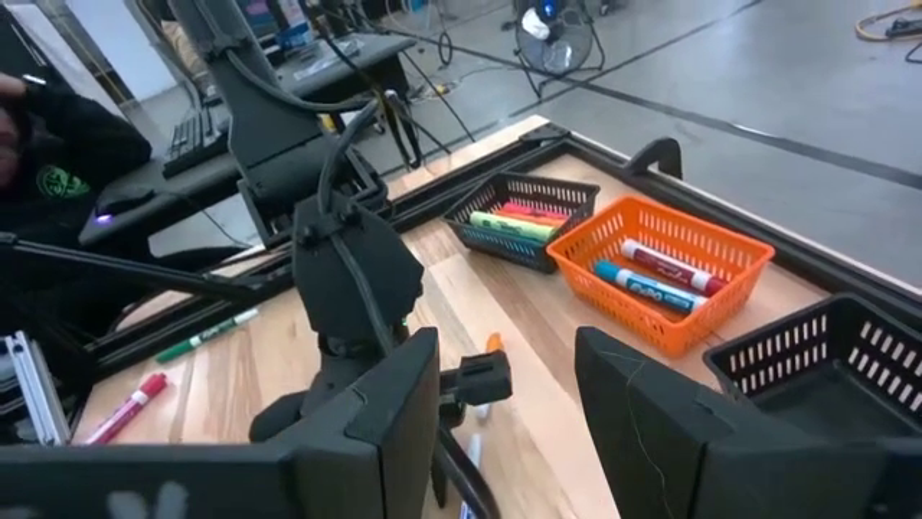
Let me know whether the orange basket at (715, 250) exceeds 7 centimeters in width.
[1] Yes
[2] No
[1]
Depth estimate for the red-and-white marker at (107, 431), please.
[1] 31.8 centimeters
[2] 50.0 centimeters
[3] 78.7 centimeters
[2]
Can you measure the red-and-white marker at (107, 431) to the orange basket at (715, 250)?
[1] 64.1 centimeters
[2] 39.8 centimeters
[1]
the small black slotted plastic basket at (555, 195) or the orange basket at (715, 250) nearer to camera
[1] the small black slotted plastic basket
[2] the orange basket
[2]
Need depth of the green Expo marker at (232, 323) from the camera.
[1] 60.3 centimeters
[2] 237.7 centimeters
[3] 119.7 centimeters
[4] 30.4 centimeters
[1]
